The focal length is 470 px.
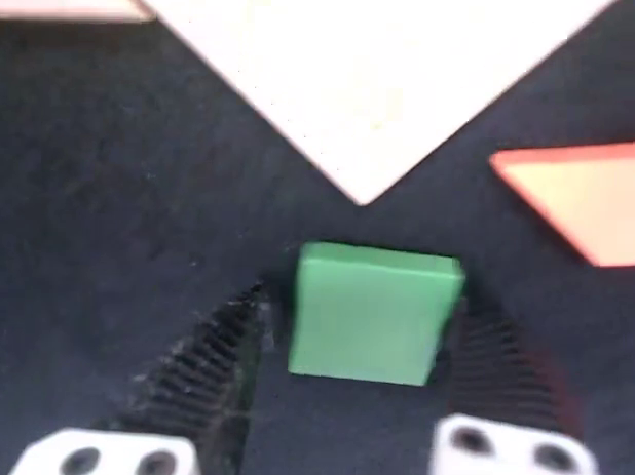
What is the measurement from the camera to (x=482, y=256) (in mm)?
109

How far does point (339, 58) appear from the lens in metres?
0.087

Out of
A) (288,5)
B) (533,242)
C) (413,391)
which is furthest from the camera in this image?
(413,391)

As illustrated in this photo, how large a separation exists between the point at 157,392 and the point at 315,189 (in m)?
0.051

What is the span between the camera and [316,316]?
11.6 cm

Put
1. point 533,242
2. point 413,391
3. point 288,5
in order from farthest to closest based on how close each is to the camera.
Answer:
point 413,391
point 533,242
point 288,5

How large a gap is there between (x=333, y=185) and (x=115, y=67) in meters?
0.049

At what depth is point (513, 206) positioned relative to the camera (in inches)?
4.04

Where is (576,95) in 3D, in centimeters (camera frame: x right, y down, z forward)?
(5.0, -2.7, 9.0)

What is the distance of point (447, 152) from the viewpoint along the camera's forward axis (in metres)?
0.096

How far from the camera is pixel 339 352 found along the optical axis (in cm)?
12.2

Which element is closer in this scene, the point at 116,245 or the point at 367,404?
the point at 116,245

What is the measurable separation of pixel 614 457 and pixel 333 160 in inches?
5.29

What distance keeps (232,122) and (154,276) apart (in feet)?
0.145

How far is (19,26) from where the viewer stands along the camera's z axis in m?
0.087

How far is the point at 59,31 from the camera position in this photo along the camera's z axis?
88mm

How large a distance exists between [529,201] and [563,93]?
0.92 inches

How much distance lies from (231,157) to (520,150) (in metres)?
0.060

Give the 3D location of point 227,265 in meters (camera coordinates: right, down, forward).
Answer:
(-0.021, 0.007, 0.111)

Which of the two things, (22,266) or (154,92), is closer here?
(154,92)

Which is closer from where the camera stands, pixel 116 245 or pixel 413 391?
pixel 116 245

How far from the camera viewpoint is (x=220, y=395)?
0.090 m

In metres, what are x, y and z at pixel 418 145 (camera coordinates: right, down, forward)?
(0.021, -0.019, 0.095)
